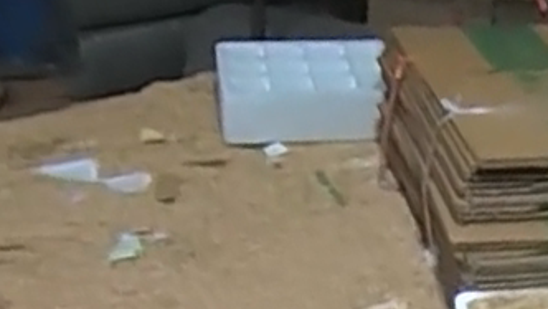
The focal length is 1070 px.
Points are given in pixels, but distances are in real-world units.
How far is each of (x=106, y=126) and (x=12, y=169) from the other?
140mm

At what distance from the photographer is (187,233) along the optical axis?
3.909ft

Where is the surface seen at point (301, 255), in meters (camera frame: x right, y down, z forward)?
(0.029, 0.108, 1.153)

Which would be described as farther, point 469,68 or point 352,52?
point 352,52

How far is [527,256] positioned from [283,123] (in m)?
0.52

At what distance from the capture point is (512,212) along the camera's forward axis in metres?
1.05

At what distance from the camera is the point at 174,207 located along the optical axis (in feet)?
4.09

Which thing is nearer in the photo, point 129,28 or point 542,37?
point 542,37

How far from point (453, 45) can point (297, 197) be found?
0.26 meters

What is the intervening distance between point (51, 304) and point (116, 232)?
134mm

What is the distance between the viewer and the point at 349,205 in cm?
123.8

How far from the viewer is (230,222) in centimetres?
122.4

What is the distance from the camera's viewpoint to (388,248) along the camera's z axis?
1164mm

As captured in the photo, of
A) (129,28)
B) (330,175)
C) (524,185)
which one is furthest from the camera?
(129,28)

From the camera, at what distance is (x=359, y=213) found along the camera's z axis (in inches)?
48.07

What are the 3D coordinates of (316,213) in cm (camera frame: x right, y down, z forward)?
(4.9, 6.9, 124.8)

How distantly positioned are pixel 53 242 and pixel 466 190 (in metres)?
0.46

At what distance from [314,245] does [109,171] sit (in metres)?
0.33

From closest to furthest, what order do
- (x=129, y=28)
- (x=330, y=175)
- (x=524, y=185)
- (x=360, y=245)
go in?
1. (x=524, y=185)
2. (x=360, y=245)
3. (x=330, y=175)
4. (x=129, y=28)

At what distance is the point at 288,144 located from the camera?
1.40 metres

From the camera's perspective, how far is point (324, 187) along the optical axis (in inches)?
51.37

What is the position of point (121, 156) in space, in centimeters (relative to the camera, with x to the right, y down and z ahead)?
(-19.3, 0.3, 139.2)
